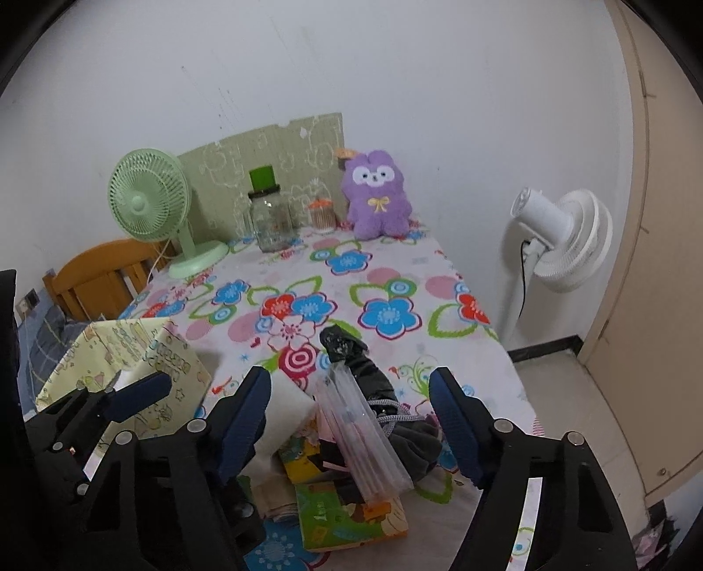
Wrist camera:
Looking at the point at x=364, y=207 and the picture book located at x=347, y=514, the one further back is the point at x=364, y=207.
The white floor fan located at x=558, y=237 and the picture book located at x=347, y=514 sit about 68.2 cm from each other.
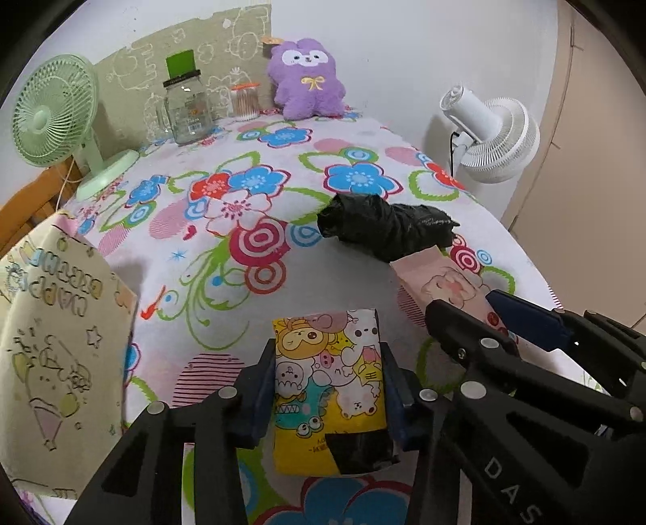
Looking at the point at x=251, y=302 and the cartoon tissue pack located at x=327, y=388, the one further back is the point at x=251, y=302.
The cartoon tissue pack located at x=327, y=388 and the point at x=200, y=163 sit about 33.9 cm from each other.
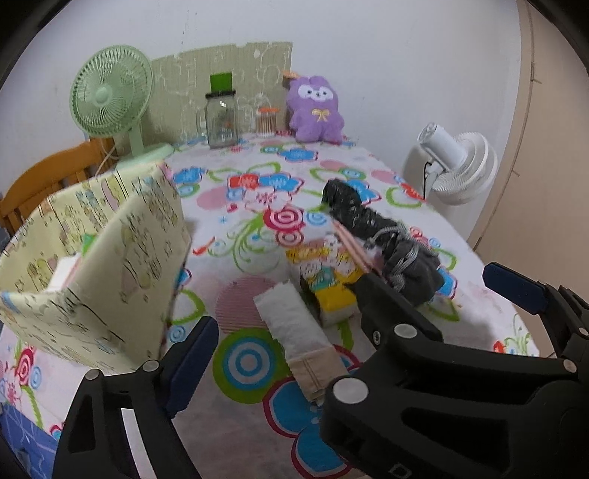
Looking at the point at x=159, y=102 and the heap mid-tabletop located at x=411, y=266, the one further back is the point at x=159, y=102.
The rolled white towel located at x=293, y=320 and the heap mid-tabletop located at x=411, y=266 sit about 10.3 cm from each other.
